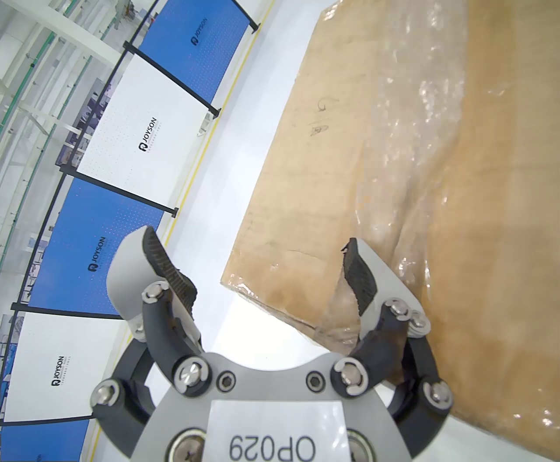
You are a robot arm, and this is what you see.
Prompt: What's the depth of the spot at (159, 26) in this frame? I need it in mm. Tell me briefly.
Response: Looking through the camera, the spot at (159, 26) is about 2113 millimeters away.

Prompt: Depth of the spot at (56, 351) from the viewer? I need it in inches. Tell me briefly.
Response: The spot at (56, 351) sits 84.5 inches from the camera.

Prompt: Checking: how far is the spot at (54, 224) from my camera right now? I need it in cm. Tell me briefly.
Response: The range from the camera to the spot at (54, 224) is 198.9 centimeters.

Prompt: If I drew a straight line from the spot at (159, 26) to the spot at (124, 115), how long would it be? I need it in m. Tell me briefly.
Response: The Euclidean distance from the spot at (159, 26) to the spot at (124, 115) measures 1.067 meters.

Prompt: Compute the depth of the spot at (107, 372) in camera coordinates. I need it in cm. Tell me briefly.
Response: In this image, the depth of the spot at (107, 372) is roughly 254.3 centimeters.

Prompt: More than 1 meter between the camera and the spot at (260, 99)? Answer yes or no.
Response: Yes

